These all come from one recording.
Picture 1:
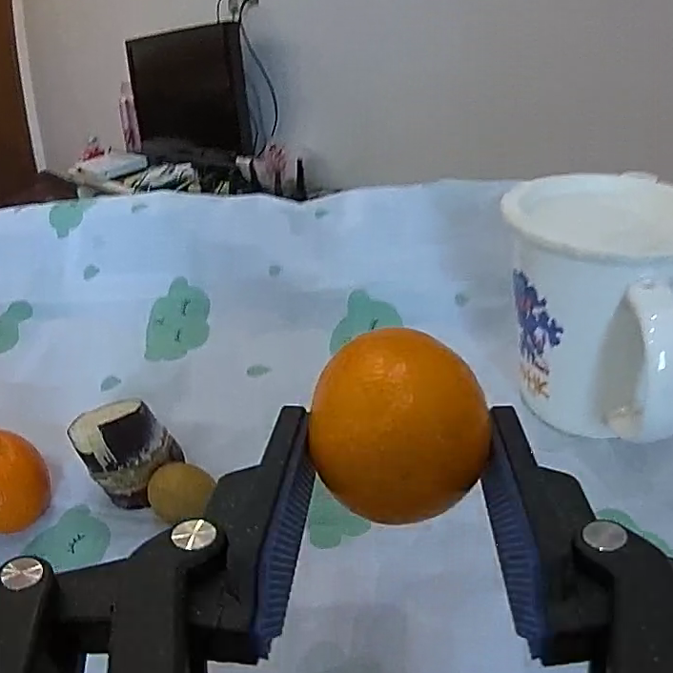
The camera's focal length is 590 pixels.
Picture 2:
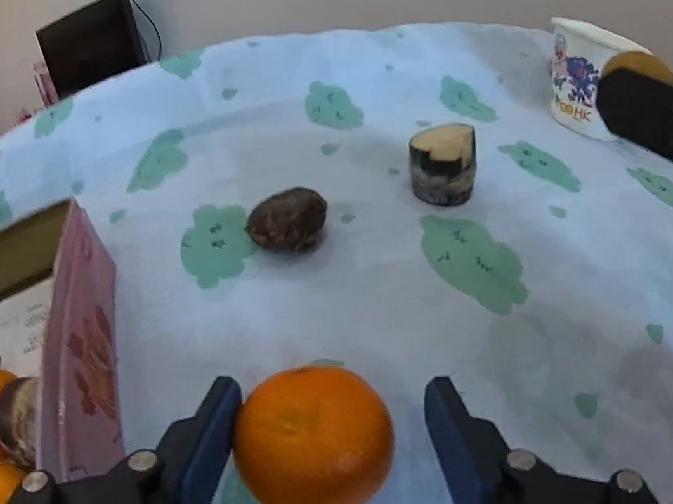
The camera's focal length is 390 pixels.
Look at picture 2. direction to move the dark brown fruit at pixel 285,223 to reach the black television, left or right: left
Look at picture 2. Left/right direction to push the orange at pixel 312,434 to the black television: left.
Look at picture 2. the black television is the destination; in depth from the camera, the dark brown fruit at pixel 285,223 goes farther
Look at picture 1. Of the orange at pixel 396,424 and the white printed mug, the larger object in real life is the white printed mug.
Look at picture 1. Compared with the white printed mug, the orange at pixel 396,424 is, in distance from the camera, closer.
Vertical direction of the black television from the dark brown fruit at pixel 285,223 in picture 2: up
